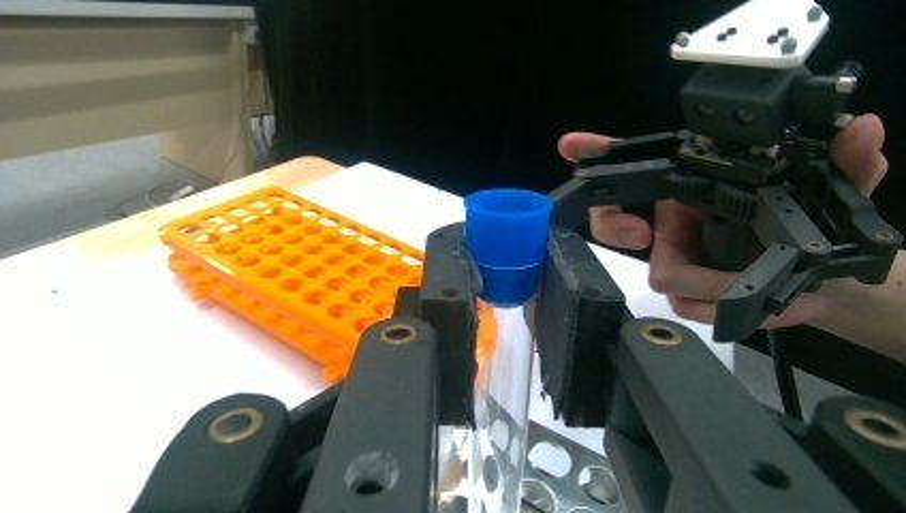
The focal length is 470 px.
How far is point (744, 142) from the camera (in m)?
0.210
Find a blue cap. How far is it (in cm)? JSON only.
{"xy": [518, 236], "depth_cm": 9.5}
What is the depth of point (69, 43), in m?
1.243
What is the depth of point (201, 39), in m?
1.530
